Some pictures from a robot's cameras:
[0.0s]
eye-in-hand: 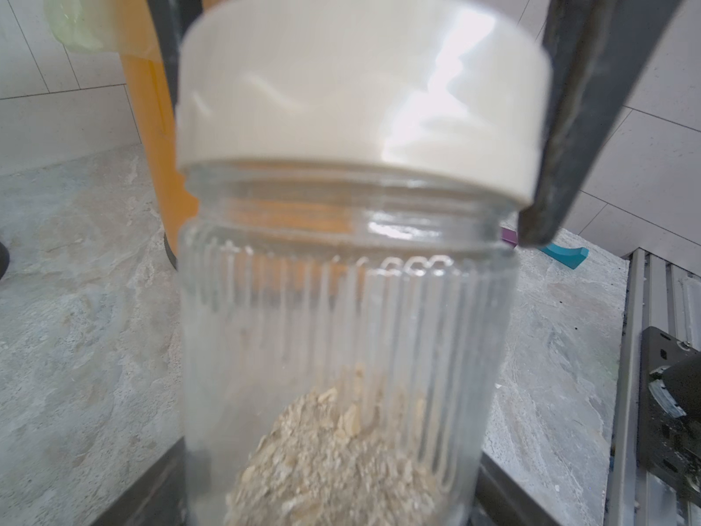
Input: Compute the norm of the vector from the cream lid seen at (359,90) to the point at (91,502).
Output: Roughly 27 centimeters
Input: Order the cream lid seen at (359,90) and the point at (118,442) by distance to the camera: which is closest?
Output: The cream lid seen at (359,90)
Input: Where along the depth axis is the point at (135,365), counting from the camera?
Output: Roughly 23 centimeters
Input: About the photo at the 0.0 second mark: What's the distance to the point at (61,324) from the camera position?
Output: Roughly 24 centimeters
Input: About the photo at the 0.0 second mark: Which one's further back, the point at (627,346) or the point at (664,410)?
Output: The point at (627,346)
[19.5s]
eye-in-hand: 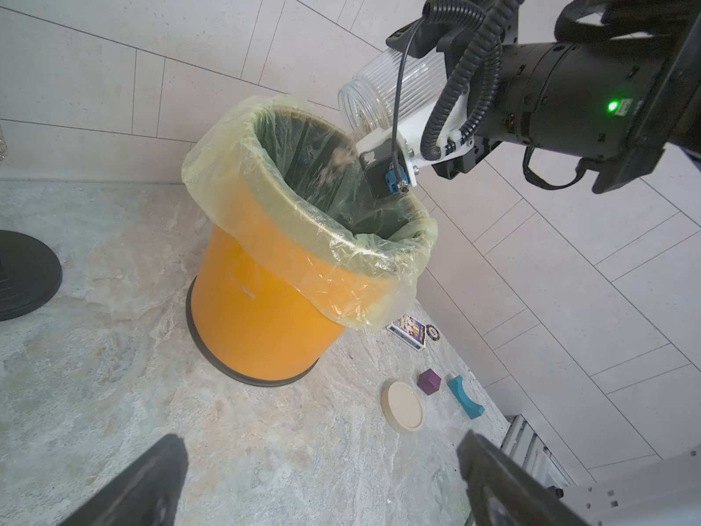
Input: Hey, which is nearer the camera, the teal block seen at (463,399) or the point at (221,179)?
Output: The point at (221,179)
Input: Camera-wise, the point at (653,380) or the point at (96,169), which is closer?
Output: The point at (96,169)
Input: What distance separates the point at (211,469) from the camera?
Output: Roughly 30 centimeters
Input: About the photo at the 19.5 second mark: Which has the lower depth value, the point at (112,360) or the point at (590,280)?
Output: The point at (112,360)
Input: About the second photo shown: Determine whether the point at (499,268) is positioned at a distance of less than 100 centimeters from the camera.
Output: Yes
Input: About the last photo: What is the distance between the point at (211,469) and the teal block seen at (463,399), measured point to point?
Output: Roughly 49 centimeters
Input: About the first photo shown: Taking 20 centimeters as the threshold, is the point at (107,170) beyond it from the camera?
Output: Yes
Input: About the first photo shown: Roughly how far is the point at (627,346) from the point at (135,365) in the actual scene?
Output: Roughly 53 centimeters
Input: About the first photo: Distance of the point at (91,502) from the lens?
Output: Roughly 17 centimeters
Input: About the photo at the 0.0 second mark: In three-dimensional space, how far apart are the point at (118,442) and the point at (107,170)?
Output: Roughly 37 centimeters
